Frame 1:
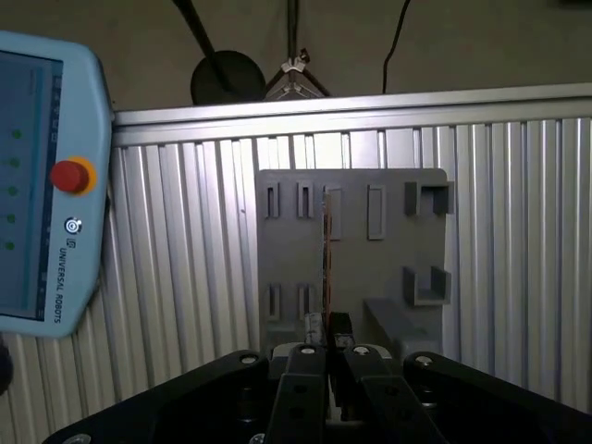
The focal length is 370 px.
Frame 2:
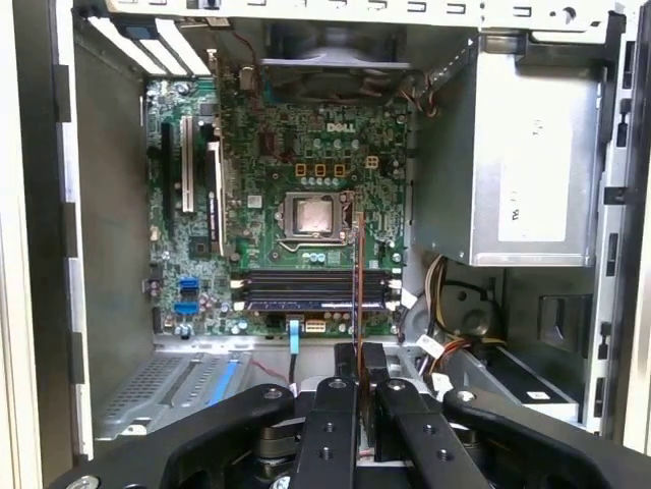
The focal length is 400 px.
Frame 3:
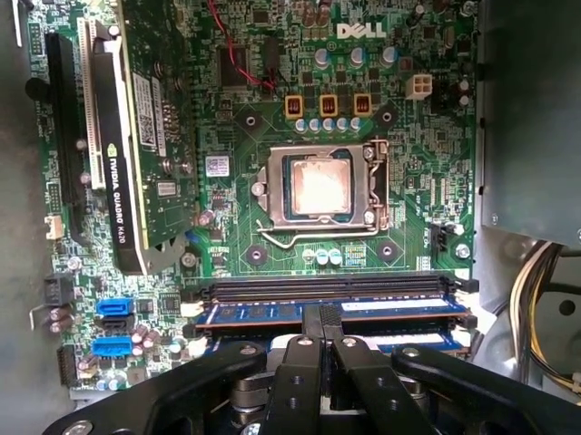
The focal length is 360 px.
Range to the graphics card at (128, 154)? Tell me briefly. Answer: Roughly 131 mm from the viewpoint.
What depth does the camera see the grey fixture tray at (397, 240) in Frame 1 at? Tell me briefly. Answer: Around 399 mm.
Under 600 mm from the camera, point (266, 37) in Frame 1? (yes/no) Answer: No.
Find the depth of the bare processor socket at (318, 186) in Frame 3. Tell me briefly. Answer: Looks like 198 mm.
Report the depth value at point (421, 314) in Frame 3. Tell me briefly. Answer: That's 182 mm.
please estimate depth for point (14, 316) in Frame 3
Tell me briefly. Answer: Maybe 181 mm.
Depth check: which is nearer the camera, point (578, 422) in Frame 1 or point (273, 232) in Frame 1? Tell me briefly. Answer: Should be point (578, 422) in Frame 1.
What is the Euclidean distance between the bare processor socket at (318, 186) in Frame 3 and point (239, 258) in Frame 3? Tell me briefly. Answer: Just about 61 mm.
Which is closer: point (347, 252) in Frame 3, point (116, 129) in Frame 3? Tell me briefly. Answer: Point (116, 129) in Frame 3 is nearer.
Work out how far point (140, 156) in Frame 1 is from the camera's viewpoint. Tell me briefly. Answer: It's about 391 mm away.
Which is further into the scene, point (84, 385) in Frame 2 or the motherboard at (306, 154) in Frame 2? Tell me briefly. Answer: I'd go with the motherboard at (306, 154) in Frame 2.
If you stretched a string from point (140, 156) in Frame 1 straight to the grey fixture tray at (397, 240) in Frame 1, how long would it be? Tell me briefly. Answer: 292 mm
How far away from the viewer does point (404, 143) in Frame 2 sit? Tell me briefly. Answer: About 385 mm.
